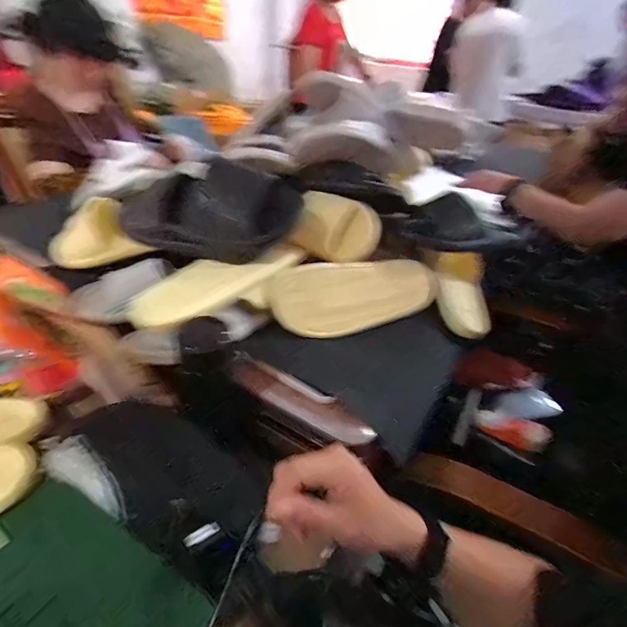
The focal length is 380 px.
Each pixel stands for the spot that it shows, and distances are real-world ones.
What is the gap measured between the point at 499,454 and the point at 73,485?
0.671m

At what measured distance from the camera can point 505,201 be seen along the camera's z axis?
1034 millimetres

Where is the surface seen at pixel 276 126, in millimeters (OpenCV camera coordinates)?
(-67, -346, 701)

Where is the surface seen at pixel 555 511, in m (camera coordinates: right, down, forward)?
(0.333, 0.273, 0.524)

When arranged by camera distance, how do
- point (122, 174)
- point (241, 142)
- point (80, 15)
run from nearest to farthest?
point (241, 142)
point (122, 174)
point (80, 15)

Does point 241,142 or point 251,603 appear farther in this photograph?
point 241,142

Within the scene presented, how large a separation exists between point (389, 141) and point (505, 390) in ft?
1.986

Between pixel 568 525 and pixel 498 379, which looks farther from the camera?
pixel 498 379

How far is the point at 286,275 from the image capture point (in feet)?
1.707

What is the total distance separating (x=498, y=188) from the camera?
1009mm

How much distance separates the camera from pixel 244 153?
531 millimetres

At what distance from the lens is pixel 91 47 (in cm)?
104.0

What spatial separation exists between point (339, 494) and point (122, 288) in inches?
17.67

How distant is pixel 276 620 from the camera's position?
0.377 meters

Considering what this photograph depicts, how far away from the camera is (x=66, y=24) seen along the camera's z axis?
39.99 inches

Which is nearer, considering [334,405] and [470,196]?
[334,405]

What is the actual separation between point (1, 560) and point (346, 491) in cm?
38.1

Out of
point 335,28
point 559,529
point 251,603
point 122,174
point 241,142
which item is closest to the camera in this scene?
point 251,603

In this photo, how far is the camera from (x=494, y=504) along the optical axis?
52.5 cm

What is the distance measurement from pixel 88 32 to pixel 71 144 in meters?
0.298

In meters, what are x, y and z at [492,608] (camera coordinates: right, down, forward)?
(0.171, 0.283, 0.364)

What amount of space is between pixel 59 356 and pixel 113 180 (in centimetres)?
55.1

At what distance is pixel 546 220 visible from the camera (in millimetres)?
1002
